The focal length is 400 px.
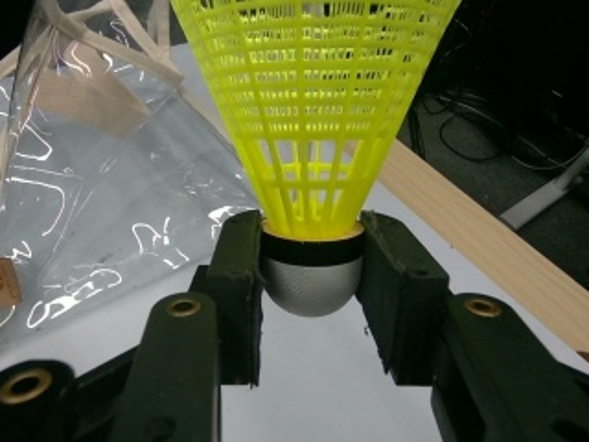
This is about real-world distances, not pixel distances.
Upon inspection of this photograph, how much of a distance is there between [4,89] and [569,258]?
148.6 centimetres

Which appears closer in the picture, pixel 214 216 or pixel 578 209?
pixel 214 216

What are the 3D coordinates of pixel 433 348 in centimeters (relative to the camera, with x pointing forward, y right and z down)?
(7.6, 2.6, 2.4)

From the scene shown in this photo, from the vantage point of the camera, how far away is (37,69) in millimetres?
228

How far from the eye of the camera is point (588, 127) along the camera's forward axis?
1639mm

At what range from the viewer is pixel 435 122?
65.65 inches

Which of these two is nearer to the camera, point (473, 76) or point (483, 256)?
point (483, 256)

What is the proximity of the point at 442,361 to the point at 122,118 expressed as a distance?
0.27 metres

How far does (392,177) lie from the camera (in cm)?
44.1

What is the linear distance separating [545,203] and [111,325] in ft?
4.97

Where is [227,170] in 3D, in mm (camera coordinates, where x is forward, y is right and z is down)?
(375, -64, -48)

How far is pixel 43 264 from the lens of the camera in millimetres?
280

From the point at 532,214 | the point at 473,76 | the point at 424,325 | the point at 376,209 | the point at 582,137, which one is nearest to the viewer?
the point at 424,325

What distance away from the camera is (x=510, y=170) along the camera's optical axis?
1.54 meters

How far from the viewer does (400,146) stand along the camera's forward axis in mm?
481

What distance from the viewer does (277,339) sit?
0.908 ft

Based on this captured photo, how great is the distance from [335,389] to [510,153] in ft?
5.31
